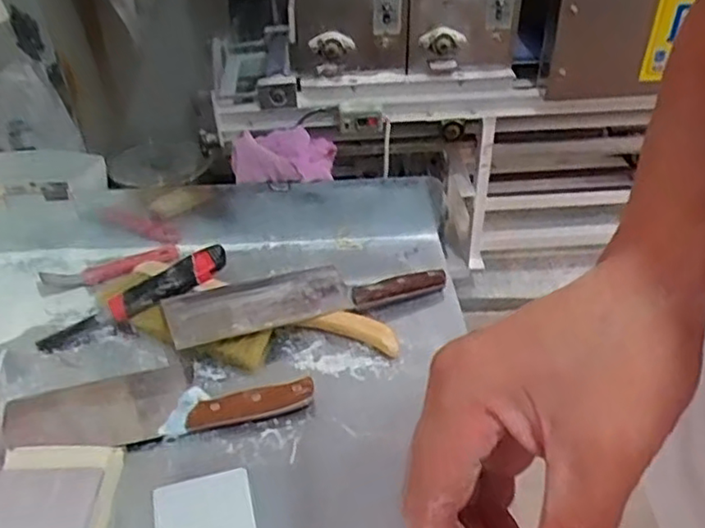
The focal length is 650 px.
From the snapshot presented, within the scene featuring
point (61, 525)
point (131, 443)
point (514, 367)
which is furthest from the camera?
point (131, 443)

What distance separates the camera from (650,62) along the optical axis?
1.608 m

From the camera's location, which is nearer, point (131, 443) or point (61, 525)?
point (61, 525)

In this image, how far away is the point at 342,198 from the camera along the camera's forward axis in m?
0.902

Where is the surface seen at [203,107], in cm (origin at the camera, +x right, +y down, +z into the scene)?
(-38.3, -40.1, 167.6)

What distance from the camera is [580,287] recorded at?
0.797 feet

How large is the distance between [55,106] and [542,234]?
1.567 metres

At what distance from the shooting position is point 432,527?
219mm

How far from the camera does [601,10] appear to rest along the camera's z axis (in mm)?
1610

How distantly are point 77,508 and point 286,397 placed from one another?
0.206m

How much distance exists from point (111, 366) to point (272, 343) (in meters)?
0.175

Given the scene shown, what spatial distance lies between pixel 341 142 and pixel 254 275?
3.101 ft

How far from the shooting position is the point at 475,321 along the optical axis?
1.935m

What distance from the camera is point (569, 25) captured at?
5.059ft

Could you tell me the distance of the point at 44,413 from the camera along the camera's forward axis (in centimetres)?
64.8

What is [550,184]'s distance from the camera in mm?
2293

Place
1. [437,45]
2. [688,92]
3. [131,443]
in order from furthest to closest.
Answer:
1. [437,45]
2. [131,443]
3. [688,92]

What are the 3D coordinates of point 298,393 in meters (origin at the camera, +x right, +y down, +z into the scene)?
(-0.054, 0.129, 0.649)

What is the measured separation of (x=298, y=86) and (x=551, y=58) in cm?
63.4

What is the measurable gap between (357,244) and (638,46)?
49.68 inches

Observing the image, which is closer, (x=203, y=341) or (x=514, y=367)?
(x=514, y=367)

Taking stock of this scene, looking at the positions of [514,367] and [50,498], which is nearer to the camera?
[514,367]

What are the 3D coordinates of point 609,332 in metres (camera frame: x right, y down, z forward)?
(0.088, 0.024, 0.224)
